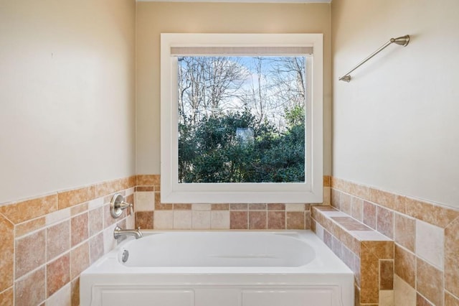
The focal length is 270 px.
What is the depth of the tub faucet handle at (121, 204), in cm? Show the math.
Edge pixels: (117, 192), (117, 218)
Actual size ≈ 17.9 cm
Size in pixels = 218 - 192 = 26 px
Distance from the camera = focal length × actual size / size in pixels = 270 × 17.9 / 26 = 185.9 cm
